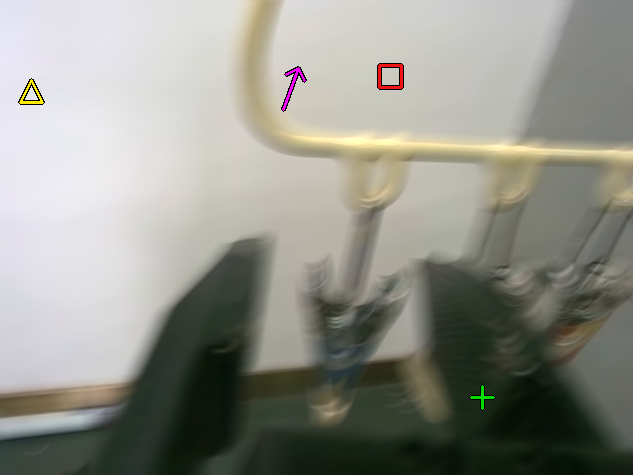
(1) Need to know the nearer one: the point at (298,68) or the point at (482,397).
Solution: The point at (482,397) is the nearer one.
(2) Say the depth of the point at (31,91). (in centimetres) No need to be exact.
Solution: 51 cm, roughly.
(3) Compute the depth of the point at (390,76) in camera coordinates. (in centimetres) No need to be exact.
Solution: About 58 cm.
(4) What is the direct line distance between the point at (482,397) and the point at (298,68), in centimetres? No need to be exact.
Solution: About 55 cm.
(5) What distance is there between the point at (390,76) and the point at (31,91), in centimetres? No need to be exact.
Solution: roughly 50 cm
